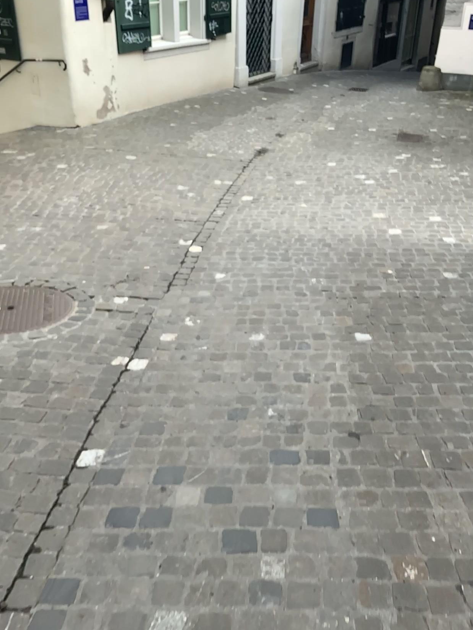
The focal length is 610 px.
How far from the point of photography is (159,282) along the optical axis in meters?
4.08

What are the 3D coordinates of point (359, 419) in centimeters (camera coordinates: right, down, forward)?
(52, 44, 258)

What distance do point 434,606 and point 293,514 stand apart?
0.53m

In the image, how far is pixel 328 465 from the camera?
2.30 m

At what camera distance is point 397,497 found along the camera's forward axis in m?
2.12

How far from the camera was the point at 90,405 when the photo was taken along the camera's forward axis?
273 centimetres

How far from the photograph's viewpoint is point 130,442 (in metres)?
2.48

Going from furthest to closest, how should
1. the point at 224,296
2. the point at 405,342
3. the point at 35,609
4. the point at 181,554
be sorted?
the point at 224,296 > the point at 405,342 > the point at 181,554 > the point at 35,609

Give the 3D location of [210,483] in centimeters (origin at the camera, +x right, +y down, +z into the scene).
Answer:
(-9, 61, 224)

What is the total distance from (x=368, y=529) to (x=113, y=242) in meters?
3.37

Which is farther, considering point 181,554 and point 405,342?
point 405,342

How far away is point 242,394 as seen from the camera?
2.81 metres

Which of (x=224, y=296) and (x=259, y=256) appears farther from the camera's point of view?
(x=259, y=256)

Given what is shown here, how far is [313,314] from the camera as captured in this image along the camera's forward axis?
142 inches

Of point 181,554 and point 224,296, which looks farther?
point 224,296

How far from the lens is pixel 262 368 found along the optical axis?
303 cm

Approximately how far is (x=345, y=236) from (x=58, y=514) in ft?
11.0

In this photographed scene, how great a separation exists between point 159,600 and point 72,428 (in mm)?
994

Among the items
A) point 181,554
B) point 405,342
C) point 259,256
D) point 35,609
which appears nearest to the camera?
point 35,609

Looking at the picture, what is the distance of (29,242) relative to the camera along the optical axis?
4.78 meters

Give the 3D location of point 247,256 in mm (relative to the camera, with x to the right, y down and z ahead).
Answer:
(84, -427, 4489)

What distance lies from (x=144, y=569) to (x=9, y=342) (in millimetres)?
1771

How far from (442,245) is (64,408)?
3144 millimetres
